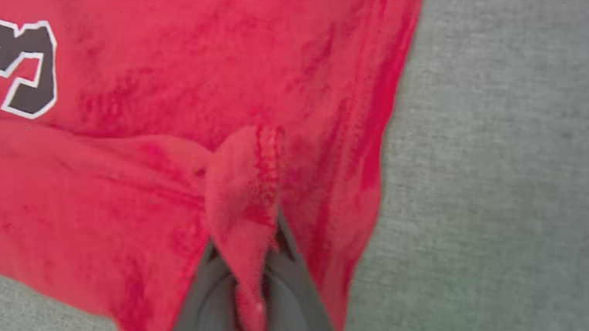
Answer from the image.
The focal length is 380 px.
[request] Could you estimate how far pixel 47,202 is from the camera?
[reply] 5.6 inches.
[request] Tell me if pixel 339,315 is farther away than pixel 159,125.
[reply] nope
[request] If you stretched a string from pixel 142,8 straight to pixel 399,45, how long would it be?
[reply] I get 4.1 inches.
